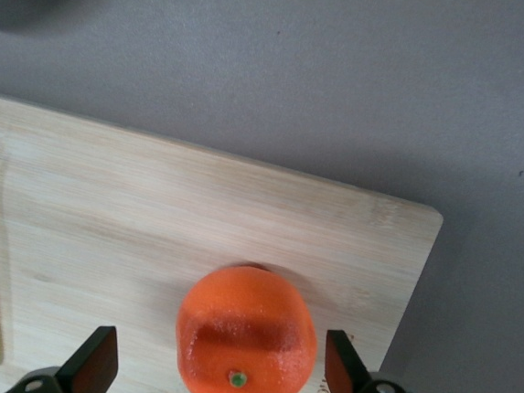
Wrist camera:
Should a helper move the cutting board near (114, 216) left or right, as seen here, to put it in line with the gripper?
right
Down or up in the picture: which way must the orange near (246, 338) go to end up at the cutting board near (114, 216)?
up
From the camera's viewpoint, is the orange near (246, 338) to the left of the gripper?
No
